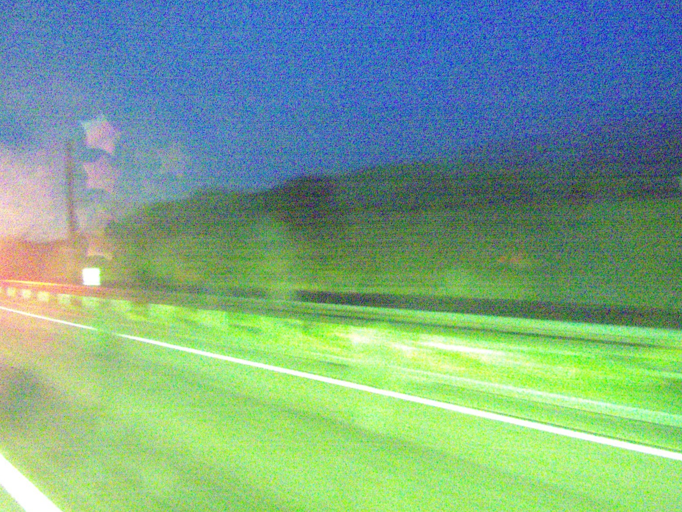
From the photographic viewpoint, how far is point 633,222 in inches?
220

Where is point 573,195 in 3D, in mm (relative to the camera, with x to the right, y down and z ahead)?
(2975, -757, 6002)

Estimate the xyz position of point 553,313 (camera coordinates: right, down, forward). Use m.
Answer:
(2.78, 0.74, 6.11)

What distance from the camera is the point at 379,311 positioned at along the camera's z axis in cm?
662

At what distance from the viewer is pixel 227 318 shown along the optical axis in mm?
9965

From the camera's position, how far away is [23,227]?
22035 mm

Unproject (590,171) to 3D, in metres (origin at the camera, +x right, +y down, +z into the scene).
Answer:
(3.15, -1.04, 5.93)

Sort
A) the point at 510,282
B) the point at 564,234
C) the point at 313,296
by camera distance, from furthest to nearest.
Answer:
the point at 313,296, the point at 510,282, the point at 564,234

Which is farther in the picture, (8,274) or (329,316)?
(8,274)

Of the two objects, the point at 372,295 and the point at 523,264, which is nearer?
the point at 523,264

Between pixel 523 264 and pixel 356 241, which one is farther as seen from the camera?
pixel 356 241

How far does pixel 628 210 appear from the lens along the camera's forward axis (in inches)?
222

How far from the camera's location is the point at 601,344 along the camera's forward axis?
195 inches

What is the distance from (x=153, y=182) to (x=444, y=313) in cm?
895

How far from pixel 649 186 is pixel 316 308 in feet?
15.7

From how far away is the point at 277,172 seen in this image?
892cm

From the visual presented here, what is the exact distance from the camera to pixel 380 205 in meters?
7.59

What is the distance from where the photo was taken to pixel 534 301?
6.25 m

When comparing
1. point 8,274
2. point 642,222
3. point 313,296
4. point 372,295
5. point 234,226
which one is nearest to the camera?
point 642,222

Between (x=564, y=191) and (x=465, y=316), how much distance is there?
2083 millimetres

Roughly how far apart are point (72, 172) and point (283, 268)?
23812mm

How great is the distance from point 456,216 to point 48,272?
56.7ft

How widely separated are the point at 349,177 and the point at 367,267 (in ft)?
5.15
